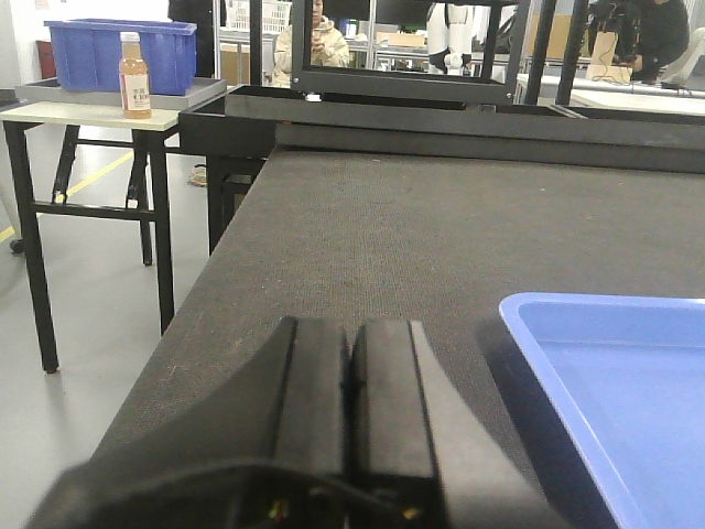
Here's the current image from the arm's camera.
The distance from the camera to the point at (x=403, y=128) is 0.937 metres.
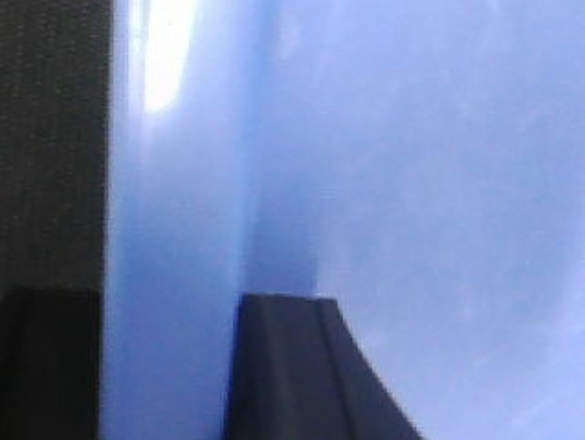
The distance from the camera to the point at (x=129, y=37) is 0.088 metres.
